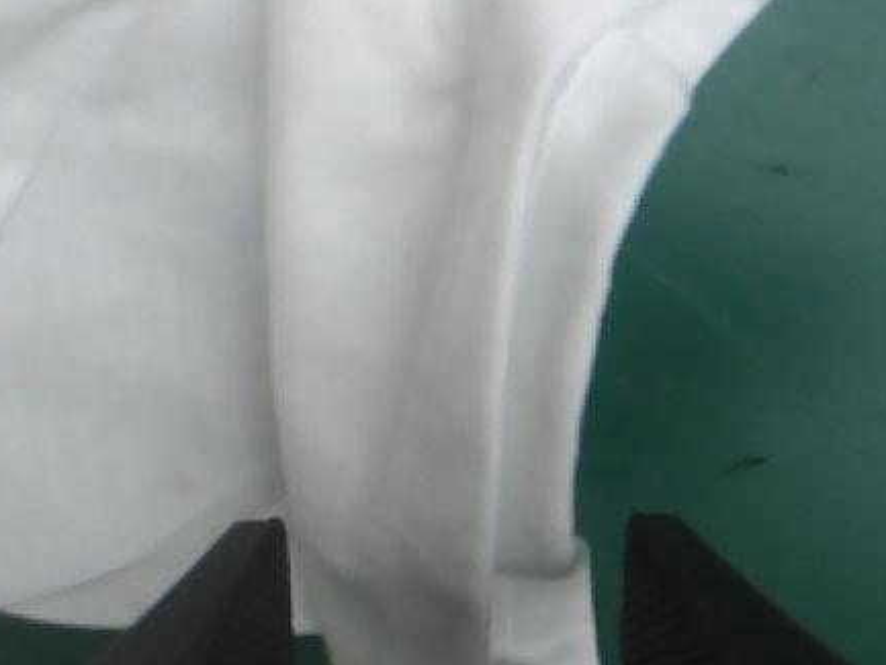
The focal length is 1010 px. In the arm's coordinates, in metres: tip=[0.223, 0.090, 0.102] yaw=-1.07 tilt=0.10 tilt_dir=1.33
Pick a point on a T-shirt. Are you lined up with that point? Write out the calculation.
T-shirt: at (205, 203)
Spot straight below the gripper: (454, 514)
Offset right in the picture ≈ -0.036 m
Offset up in the picture ≈ 0.041 m
Picture right, in the arm's axes = (cos(yaw), sin(yaw)) = (cos(-1.07), sin(-1.07)) = (0.480, -0.877)
Picture up, in the arm's axes = (-sin(yaw), cos(yaw)) = (0.877, 0.480)
Move = offset right * picture right + offset up * picture up = -0.036 * (0.480, -0.877) + 0.041 * (0.877, 0.480) = (0.019, 0.051) m
Target = tip + move = (0.223, 0.090) + (0.019, 0.051) = (0.242, 0.141) m
Distance to move = sqrt(0.019^2 + 0.051^2) = 0.054 m
Lined up (within 0.02 m)? 0.054 >= 0.02, so no
